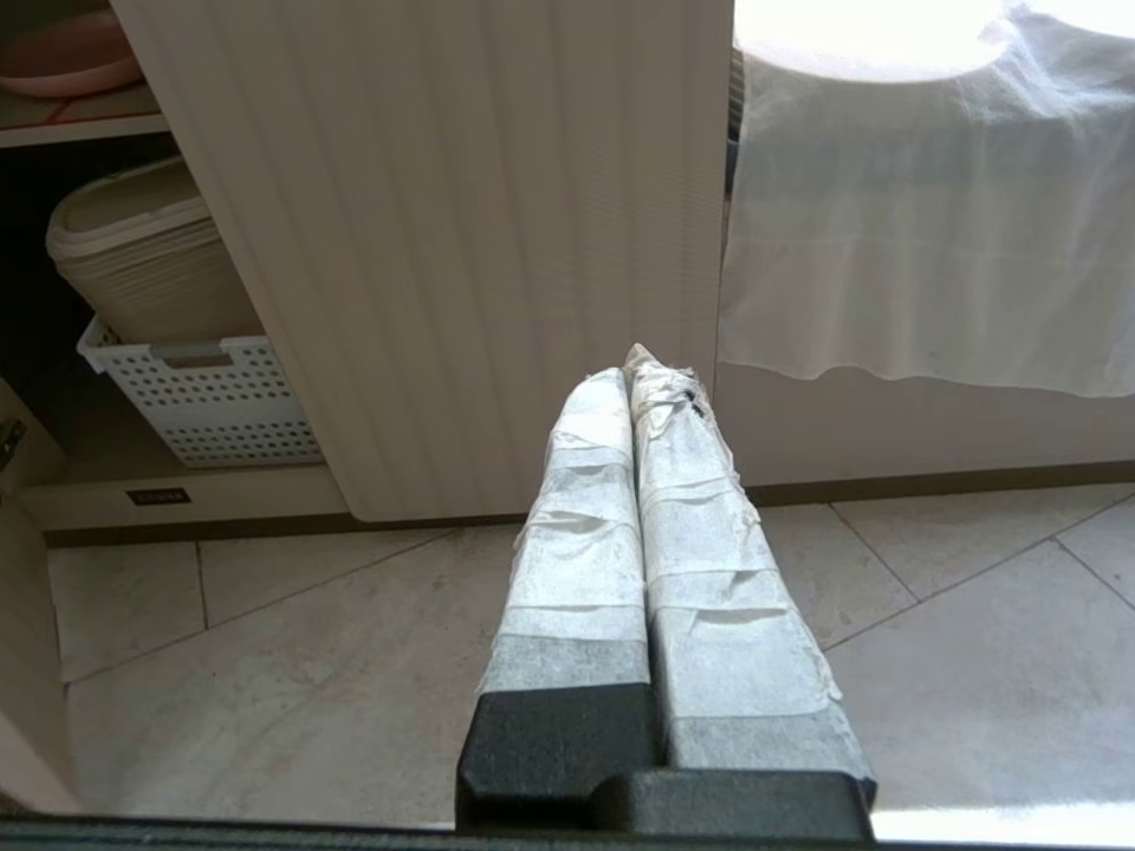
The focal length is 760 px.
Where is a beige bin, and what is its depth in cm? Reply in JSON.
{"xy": [135, 244], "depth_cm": 73.1}
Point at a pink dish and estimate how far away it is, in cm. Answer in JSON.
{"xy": [57, 66], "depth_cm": 75.6}
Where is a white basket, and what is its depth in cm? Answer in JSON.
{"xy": [209, 391], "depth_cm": 83.9}
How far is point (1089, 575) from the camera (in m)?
0.79
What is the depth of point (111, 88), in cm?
70.3
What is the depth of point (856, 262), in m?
0.64
